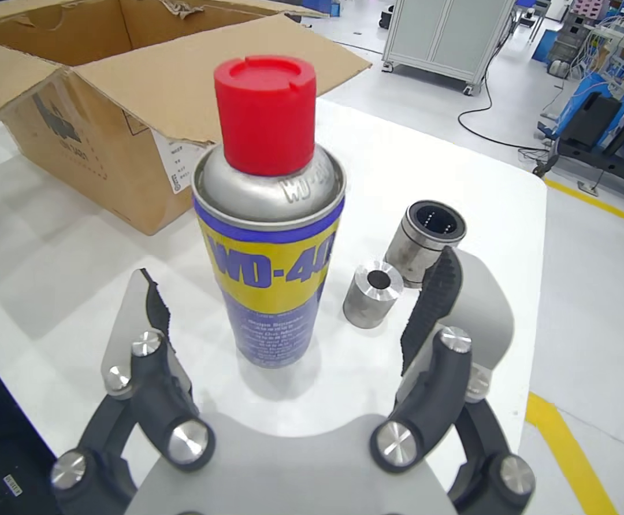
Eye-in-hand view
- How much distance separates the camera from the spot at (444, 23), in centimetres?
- about 229.7 centimetres
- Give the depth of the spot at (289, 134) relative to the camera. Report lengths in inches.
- about 3.2 inches
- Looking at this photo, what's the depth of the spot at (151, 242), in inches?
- about 11.0 inches
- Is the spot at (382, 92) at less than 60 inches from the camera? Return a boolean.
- false
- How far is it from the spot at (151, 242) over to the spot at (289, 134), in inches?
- about 10.1 inches
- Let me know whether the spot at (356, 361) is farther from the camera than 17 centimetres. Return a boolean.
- true
